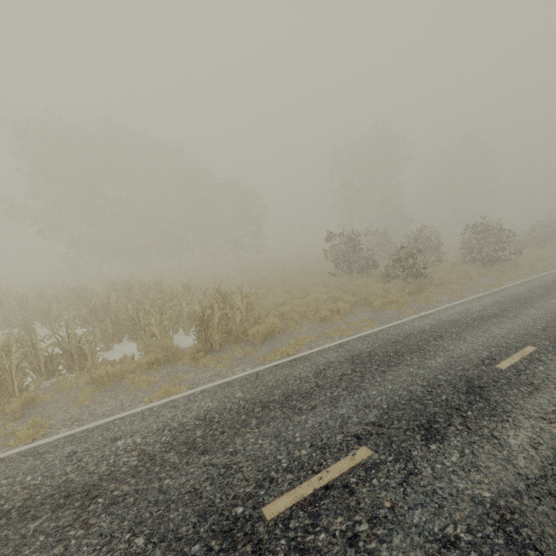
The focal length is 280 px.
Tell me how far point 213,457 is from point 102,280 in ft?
99.2

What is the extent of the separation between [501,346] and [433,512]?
5719 mm

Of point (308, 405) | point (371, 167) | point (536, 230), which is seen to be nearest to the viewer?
point (308, 405)

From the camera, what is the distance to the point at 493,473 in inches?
143

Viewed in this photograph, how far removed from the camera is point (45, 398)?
693cm

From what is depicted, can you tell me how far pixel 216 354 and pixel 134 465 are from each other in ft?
15.1

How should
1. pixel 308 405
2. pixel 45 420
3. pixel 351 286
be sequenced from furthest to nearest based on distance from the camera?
pixel 351 286
pixel 45 420
pixel 308 405

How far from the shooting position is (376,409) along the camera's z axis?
5070 millimetres

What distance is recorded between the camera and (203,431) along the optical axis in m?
4.91

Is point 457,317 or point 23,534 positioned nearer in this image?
point 23,534

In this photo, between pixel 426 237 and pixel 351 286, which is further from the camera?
pixel 426 237

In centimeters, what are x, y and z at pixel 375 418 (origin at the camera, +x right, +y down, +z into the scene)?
(170, 244, 484)

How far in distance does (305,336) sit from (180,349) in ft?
13.4

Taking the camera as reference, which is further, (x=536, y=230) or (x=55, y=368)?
(x=536, y=230)

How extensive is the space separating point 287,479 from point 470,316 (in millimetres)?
8965

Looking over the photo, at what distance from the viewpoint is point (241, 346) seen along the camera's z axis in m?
9.30

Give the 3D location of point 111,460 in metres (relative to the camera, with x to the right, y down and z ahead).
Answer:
(-2.65, 2.90, 4.43)

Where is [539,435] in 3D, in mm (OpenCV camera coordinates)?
(3945, 2375, 4188)

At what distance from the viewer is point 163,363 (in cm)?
844
